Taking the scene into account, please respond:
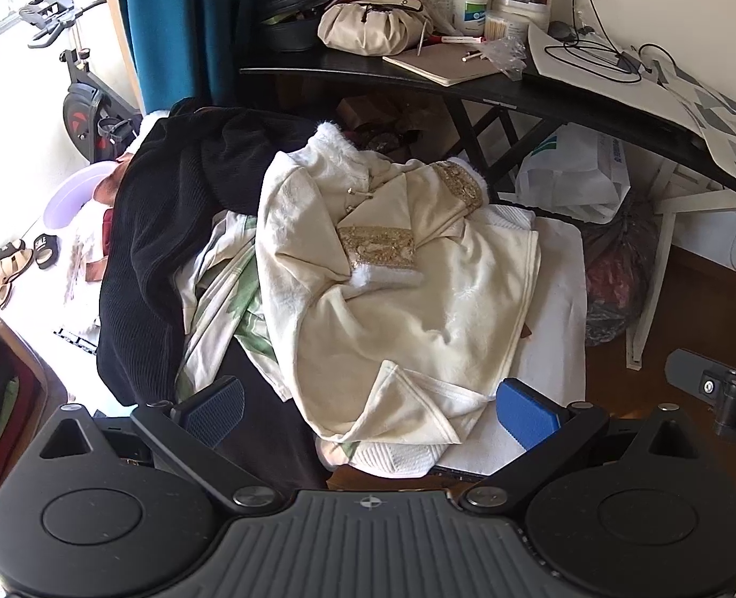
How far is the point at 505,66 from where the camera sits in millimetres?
626

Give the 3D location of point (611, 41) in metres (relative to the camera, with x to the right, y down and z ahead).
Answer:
(0.644, -0.674, 0.740)

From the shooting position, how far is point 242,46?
70.6 cm

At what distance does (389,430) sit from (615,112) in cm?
66.9

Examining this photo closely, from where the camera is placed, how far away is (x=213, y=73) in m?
0.69

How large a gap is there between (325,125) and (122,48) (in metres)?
0.61

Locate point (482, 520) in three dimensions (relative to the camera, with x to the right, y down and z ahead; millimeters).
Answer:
(18, 36, 56)

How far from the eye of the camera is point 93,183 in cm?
145.8

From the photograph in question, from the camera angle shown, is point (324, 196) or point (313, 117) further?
point (313, 117)

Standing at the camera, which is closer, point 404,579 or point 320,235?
point 404,579

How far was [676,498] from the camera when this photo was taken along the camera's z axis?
48mm

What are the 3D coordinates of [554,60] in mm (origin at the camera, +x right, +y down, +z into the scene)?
(362, -457, 607)

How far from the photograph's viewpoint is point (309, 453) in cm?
48.3

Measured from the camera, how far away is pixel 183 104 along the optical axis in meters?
0.67

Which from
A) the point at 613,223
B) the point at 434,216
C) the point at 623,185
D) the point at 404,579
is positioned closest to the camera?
the point at 404,579

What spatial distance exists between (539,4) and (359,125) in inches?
23.53

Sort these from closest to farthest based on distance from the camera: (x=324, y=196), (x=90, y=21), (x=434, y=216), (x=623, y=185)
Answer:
1. (x=324, y=196)
2. (x=434, y=216)
3. (x=623, y=185)
4. (x=90, y=21)

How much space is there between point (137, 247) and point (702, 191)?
160.9 centimetres

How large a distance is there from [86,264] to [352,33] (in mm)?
674

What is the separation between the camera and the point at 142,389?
46.7cm

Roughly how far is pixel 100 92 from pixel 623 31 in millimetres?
1875

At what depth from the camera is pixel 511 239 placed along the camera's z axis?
0.64 metres

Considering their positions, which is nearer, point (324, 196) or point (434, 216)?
point (324, 196)
